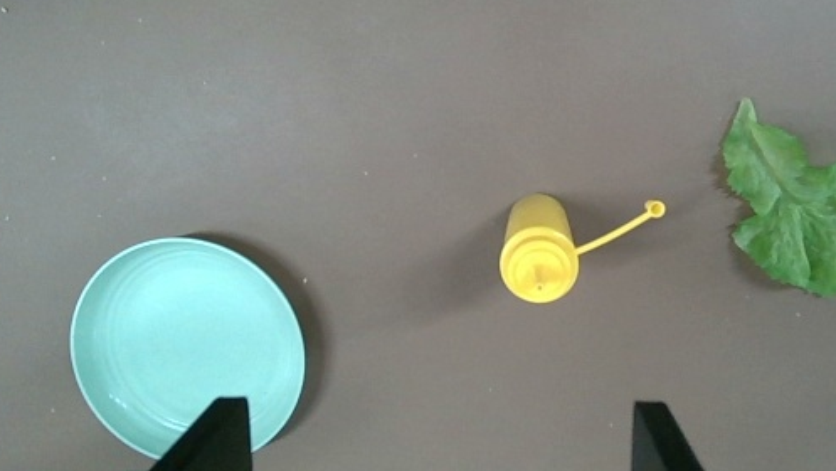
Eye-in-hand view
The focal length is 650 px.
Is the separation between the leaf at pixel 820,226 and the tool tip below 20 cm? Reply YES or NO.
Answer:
NO
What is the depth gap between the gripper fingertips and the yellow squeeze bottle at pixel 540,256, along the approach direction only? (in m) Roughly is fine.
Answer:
approx. 0.22 m
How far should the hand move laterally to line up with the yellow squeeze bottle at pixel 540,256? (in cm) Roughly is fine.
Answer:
4 cm right
